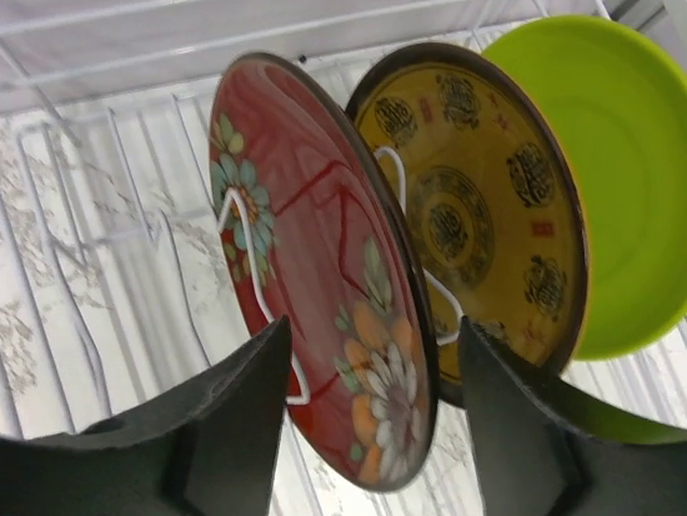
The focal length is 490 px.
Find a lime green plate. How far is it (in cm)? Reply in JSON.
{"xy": [627, 116], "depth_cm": 19.4}
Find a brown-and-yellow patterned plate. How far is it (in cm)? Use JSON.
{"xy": [495, 208], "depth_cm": 19.0}
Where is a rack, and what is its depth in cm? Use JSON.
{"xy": [103, 312], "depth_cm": 24.1}
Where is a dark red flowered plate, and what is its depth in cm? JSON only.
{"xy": [352, 360], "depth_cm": 15.3}
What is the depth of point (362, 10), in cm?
26.1
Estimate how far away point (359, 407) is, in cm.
15.8
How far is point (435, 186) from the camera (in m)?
0.217
